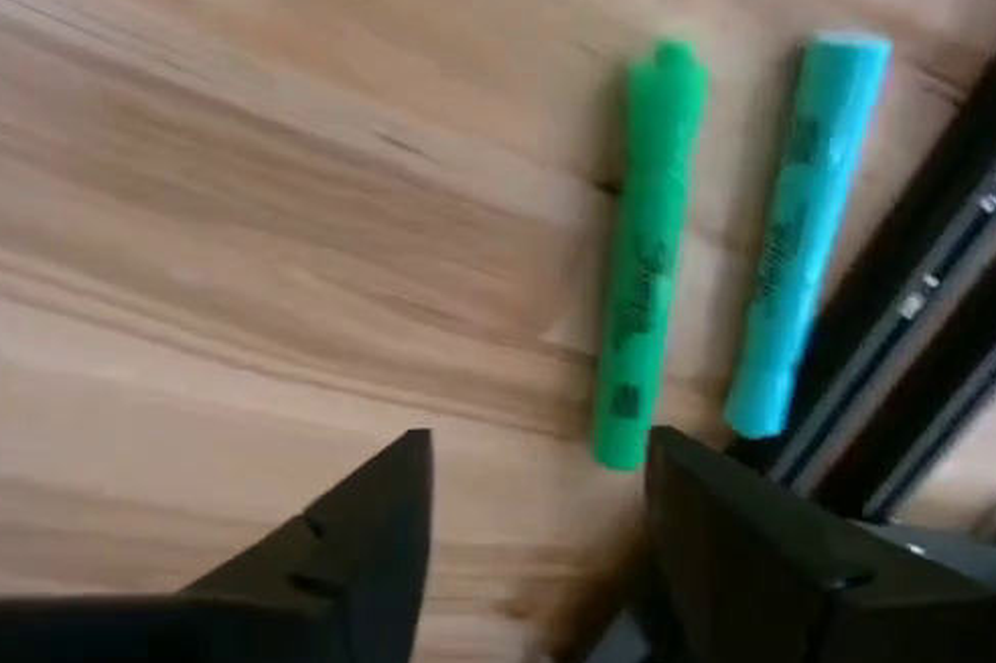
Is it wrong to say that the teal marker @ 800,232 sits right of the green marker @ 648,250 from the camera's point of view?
No
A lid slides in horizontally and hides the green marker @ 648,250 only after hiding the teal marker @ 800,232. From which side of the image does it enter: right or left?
Right
